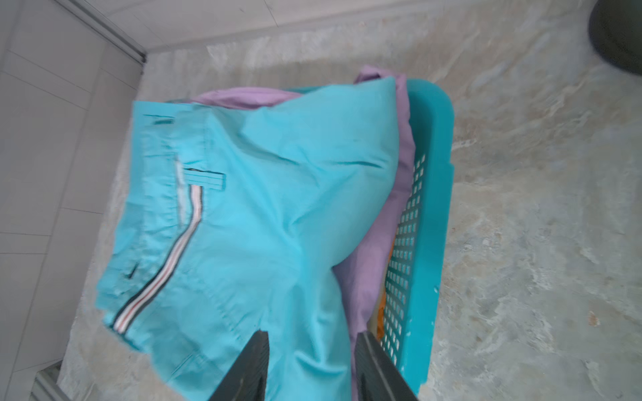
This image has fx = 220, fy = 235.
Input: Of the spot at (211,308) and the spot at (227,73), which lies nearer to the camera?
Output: spot at (211,308)
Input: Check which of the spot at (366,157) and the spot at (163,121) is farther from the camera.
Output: spot at (163,121)
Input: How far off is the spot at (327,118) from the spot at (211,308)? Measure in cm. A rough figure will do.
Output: 18
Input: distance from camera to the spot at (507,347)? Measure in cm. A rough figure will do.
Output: 21
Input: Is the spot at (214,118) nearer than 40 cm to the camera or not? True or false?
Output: true
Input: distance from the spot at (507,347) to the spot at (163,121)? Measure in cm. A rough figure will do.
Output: 40
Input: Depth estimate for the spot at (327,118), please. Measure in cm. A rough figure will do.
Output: 16
